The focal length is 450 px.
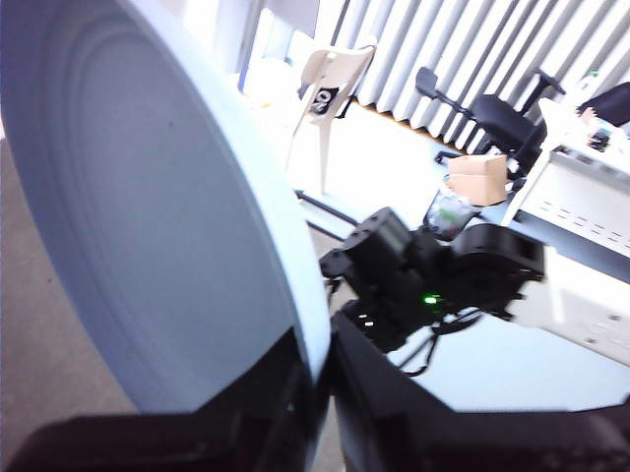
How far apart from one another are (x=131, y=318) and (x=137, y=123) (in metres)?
0.101

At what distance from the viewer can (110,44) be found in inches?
6.03

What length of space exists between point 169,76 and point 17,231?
0.704 m

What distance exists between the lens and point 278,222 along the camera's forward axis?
3.76 inches

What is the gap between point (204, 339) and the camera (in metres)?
0.191

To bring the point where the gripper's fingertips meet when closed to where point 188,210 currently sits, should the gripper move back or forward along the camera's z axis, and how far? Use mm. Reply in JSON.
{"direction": "forward", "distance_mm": 45}

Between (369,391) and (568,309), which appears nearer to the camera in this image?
(369,391)

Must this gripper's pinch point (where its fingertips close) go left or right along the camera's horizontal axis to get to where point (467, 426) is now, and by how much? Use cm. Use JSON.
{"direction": "right", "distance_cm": 1.7}

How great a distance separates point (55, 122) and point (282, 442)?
0.565 feet

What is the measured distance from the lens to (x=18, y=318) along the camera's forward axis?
23.85 inches

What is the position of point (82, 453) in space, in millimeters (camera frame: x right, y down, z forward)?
(-28, 25, 52)

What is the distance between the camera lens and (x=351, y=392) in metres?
0.089

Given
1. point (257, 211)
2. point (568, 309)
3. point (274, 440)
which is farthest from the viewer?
point (568, 309)

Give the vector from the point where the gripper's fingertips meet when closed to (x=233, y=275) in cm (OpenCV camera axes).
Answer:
(-3.4, -1.5, 4.2)

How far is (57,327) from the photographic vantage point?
61.5cm

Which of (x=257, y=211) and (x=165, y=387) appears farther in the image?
(x=165, y=387)

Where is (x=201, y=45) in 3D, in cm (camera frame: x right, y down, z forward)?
(-2.7, -4.3, 10.1)

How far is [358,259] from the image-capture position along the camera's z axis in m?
0.393

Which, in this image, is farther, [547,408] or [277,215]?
[547,408]

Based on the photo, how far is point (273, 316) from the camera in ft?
0.509

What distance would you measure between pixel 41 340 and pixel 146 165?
548 mm

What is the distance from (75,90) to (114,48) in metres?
0.032

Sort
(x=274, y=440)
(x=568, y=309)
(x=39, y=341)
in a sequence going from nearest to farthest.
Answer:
(x=274, y=440)
(x=568, y=309)
(x=39, y=341)

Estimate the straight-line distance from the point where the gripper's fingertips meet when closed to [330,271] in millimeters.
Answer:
286

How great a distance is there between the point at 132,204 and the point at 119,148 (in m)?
0.024

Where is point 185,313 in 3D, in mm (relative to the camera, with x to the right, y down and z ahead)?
(-59, 33, 194)

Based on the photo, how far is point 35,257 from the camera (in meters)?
0.683
